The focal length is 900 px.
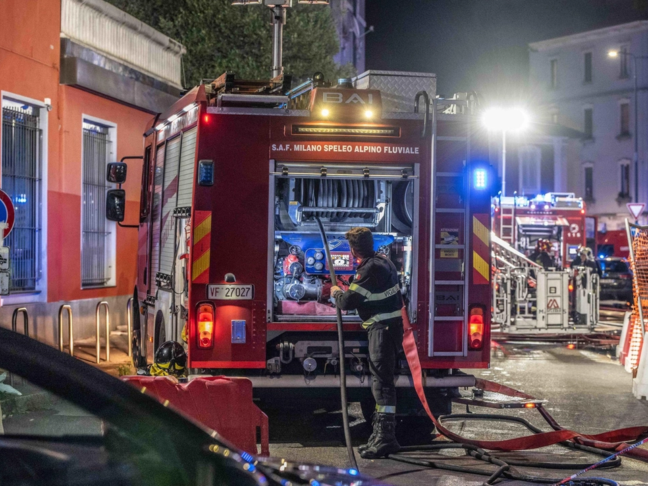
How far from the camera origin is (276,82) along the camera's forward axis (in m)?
8.93

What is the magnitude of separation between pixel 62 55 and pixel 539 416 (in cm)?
956

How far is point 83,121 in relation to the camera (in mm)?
15287

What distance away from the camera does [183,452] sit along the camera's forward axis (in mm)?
2482

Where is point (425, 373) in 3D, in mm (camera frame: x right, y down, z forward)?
(880, 1131, 7795)

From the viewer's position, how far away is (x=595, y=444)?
7.27 metres

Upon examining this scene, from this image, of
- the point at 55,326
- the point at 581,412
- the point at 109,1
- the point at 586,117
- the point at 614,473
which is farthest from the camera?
the point at 586,117

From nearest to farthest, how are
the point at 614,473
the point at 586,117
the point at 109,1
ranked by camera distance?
1. the point at 614,473
2. the point at 109,1
3. the point at 586,117

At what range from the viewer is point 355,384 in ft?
25.1

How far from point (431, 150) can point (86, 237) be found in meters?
9.57

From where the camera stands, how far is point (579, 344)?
52.4 ft

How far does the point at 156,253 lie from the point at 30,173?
5557 mm

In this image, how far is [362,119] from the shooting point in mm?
7592

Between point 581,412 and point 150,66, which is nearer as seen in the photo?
point 581,412

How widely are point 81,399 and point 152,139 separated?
7900mm

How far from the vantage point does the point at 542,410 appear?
8.25 meters

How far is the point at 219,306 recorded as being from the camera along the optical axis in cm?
751

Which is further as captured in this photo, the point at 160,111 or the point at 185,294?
the point at 160,111

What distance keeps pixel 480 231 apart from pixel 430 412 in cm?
160

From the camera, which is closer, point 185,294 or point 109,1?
point 185,294

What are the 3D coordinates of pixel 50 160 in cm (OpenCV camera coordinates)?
(-428, -129, 1421)

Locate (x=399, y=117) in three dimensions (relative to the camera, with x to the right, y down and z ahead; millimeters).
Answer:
(641, -1066, 7668)

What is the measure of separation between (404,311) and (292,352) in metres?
1.04
